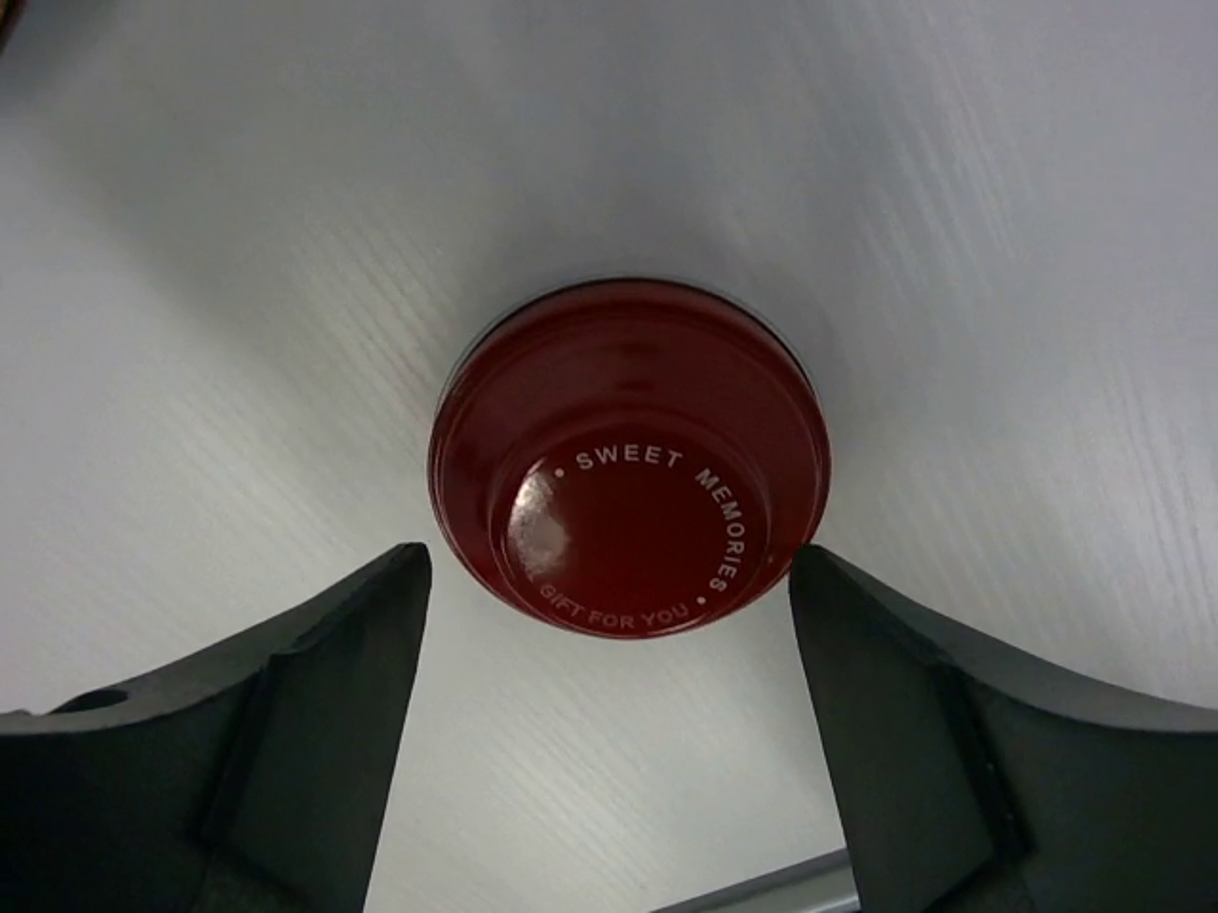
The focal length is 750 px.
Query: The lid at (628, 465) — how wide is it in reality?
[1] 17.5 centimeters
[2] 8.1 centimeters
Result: [2] 8.1 centimeters
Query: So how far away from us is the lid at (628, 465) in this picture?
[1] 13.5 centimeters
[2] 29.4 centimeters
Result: [1] 13.5 centimeters
